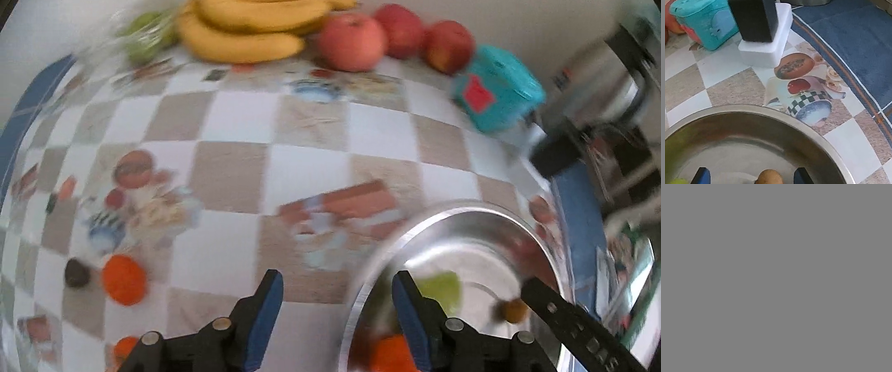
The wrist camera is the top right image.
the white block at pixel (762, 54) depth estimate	20.7 centimetres
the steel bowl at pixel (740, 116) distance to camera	15.9 centimetres
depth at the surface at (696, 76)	23.0 centimetres
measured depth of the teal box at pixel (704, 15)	19.9 centimetres
